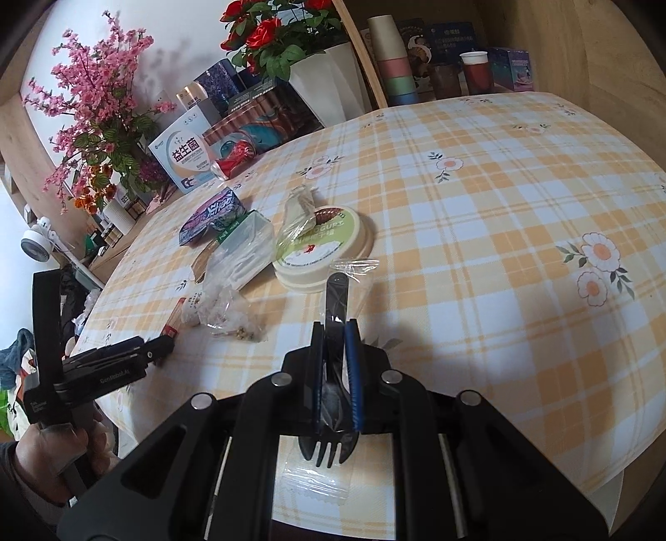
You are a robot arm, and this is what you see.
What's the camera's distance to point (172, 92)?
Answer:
710 millimeters
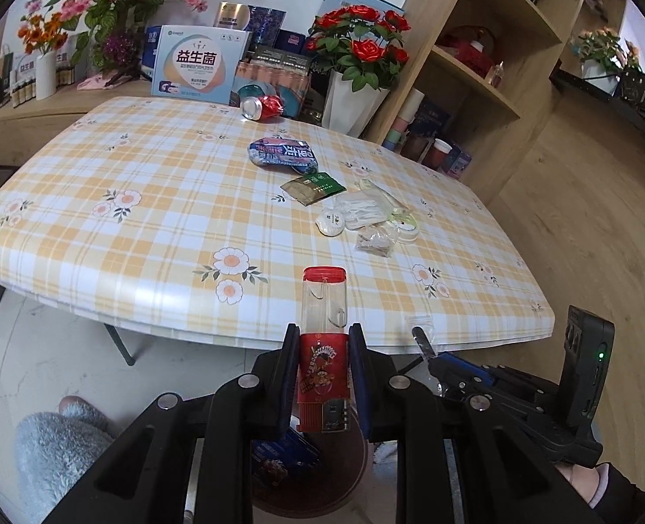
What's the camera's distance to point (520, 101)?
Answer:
604 millimeters
